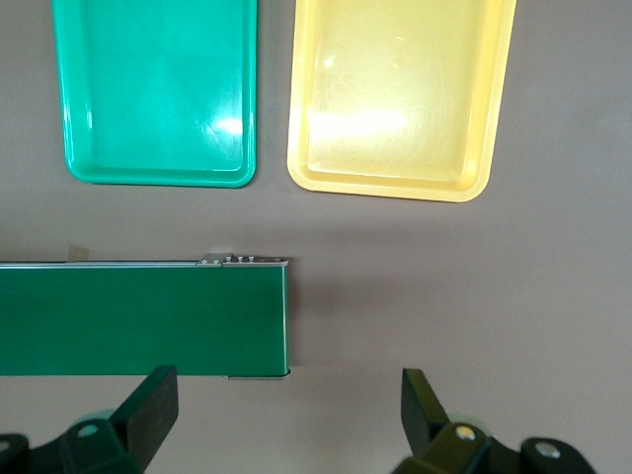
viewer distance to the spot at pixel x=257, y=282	485 millimeters
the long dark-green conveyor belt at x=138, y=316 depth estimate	490 millimeters
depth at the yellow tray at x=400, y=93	507 millimeters
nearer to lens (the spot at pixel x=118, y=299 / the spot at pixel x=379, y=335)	The spot at pixel x=118, y=299
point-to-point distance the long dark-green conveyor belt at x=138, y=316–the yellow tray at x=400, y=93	450 millimeters
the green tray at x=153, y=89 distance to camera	509 millimeters
